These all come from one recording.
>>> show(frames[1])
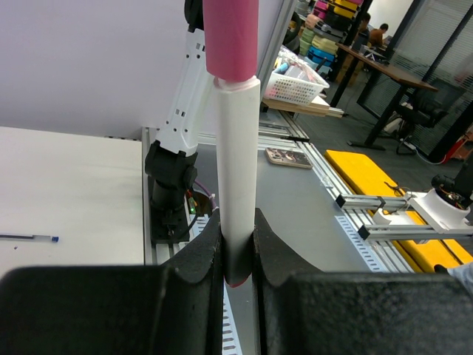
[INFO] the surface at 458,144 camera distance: 391.7 centimeters.
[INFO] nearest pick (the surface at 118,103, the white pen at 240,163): The white pen at 240,163.
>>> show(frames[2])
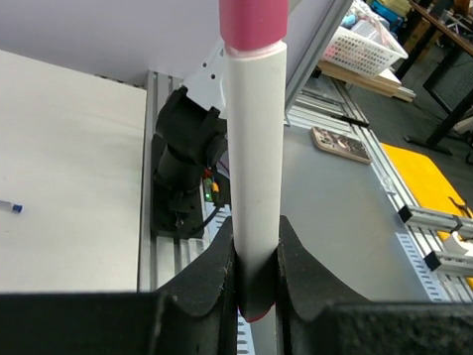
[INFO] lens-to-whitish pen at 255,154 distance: 9.0 centimeters.
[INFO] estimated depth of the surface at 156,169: 56.5 centimeters.
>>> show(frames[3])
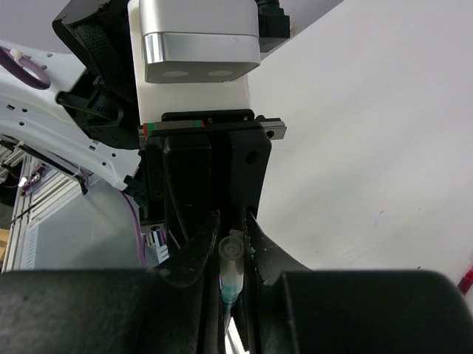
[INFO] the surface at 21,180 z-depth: 95.5 centimeters.
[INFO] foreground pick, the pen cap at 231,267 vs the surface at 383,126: The pen cap at 231,267.
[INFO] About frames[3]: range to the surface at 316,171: 46.5 centimeters.
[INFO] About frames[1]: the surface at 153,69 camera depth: 72.4 centimeters.
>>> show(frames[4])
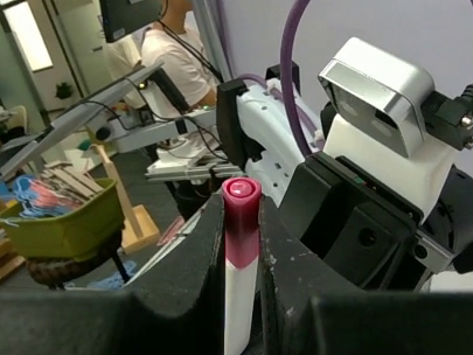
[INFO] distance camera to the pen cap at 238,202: 13.7 centimeters.
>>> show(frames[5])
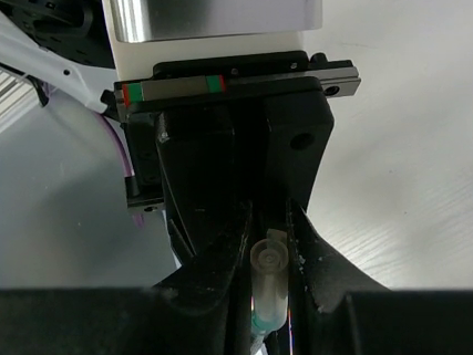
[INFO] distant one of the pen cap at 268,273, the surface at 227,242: The pen cap at 268,273.
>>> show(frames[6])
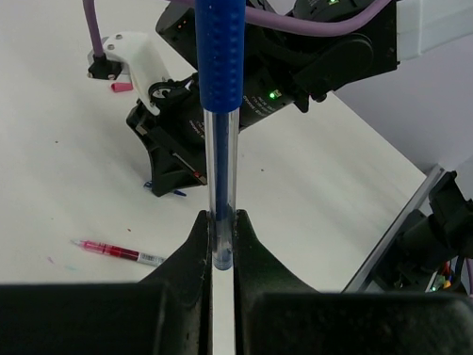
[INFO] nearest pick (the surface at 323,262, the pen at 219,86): The pen at 219,86.
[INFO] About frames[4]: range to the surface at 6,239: 312.9 centimeters.
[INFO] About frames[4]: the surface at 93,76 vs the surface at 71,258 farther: The surface at 93,76.
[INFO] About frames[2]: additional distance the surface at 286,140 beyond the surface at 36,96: 20.1 centimeters.
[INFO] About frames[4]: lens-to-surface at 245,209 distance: 13.8 centimeters.
